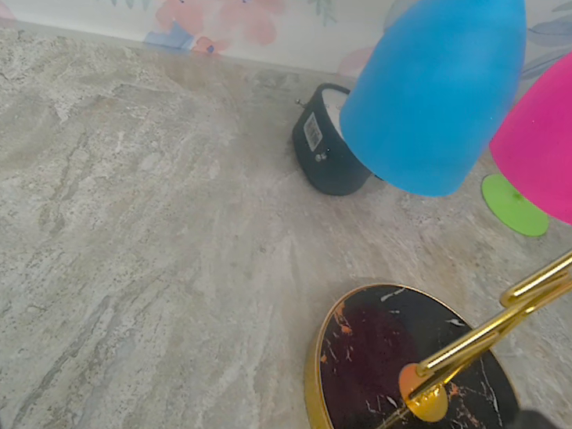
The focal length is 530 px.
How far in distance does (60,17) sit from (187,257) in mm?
291

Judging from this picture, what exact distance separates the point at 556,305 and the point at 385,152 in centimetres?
30.5

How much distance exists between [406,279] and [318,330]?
0.331 ft

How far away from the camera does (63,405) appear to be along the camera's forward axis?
313 mm

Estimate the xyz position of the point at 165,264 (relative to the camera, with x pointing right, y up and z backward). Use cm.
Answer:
(-8.9, -3.3, -38.7)

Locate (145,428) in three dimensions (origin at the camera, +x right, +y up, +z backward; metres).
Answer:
(-0.084, -0.115, -0.322)

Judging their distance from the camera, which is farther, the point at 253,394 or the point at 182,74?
the point at 182,74

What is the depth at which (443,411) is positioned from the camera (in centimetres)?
37.7

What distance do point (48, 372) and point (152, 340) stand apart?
2.54 inches

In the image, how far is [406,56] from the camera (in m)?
0.269

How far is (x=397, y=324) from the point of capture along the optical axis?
0.403 metres

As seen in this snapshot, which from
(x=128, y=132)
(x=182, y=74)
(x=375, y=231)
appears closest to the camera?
(x=128, y=132)

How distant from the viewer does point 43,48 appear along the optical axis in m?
0.466

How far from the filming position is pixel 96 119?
0.442m

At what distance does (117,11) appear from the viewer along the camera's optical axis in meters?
0.515

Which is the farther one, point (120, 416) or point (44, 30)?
point (44, 30)

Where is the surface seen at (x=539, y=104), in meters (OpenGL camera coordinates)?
(0.150, 0.063, -0.320)

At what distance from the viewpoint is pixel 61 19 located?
0.509 metres

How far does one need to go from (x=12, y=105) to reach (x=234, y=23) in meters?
0.246

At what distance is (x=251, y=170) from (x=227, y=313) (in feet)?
0.439

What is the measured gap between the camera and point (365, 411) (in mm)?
356

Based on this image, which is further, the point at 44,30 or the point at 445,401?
the point at 44,30

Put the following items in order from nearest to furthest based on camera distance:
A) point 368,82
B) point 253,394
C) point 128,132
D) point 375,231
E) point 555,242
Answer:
point 368,82, point 253,394, point 128,132, point 375,231, point 555,242
